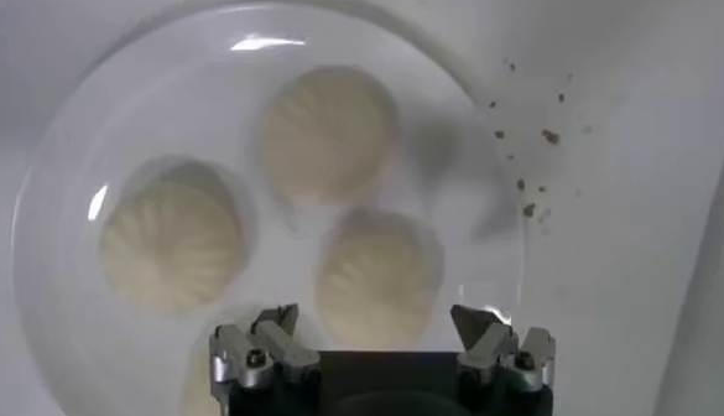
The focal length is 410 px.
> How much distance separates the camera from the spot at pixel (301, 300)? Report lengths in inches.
11.0 in.
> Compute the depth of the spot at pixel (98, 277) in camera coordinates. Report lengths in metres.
0.255 m.
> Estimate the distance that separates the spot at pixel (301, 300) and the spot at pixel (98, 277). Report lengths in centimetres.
12.9 cm.
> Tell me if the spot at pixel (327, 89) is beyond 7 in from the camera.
Yes.
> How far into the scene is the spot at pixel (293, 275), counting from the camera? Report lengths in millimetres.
278 mm.
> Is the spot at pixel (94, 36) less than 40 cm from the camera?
Yes.
